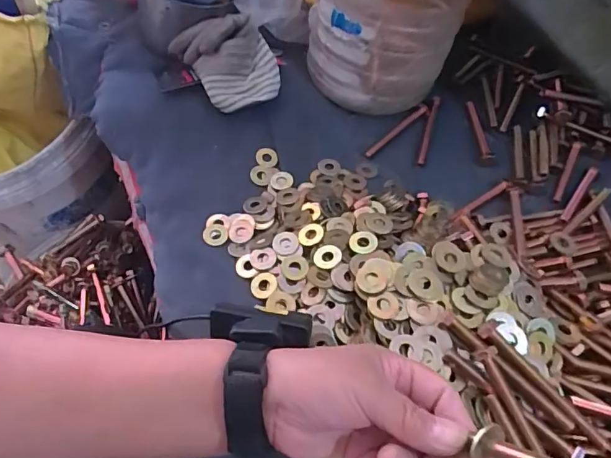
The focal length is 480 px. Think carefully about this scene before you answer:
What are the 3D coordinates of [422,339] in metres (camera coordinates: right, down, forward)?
(0.087, 0.082, 0.377)

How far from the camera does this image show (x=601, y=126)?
2.018ft

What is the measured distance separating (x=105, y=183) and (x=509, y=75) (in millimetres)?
609

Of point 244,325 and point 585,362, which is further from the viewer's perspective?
point 585,362

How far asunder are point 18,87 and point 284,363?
1.935ft

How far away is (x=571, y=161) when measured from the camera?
22.71 inches

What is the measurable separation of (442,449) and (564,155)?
0.431m

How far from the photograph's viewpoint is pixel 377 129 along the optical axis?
569mm

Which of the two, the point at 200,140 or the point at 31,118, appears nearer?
the point at 200,140

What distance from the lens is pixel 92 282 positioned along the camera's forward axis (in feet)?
2.019

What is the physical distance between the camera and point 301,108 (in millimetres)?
532

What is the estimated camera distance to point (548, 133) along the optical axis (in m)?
0.597

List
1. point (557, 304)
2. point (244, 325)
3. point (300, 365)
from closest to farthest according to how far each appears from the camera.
point (300, 365) → point (244, 325) → point (557, 304)

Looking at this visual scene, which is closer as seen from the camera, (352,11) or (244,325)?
(244,325)

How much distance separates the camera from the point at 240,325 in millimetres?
323

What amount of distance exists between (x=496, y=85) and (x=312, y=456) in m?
0.535

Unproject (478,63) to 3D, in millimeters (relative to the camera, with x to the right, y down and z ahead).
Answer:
(237, -229, 678)

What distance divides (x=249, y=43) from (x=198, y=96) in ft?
0.263

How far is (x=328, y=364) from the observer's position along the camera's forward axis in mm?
293

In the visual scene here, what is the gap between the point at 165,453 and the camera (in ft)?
0.981

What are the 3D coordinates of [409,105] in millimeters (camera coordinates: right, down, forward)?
(125, -150, 588)

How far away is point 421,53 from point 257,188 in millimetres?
237

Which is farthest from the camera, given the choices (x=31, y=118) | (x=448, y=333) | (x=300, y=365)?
(x=31, y=118)
